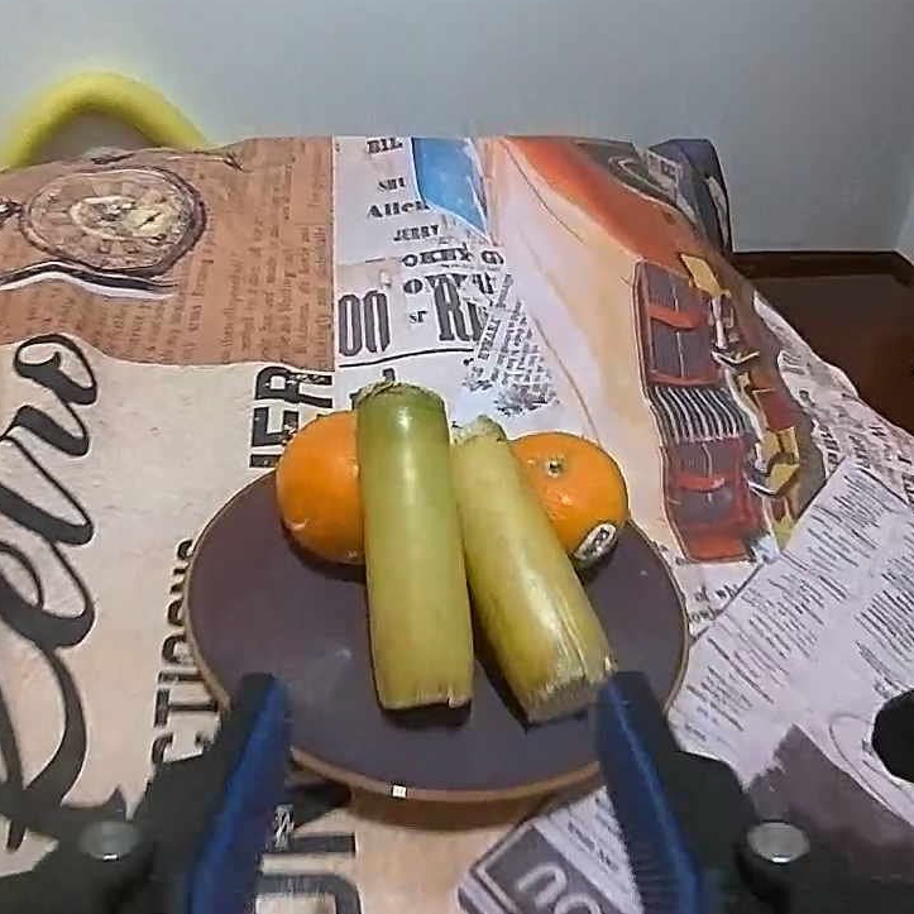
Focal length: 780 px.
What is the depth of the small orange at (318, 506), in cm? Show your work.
Real span: about 5.4 cm
Edge pixels: (313, 420), (322, 558)
Span in the image = sqrt((322 - 313)^2 + (558 - 420)^2) = 138 px
Depth = focal length * real span / span in the image = 780 * 5.4 / 138 = 30.5 cm
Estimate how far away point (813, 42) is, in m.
1.40
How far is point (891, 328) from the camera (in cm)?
178.3
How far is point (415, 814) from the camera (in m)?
0.24
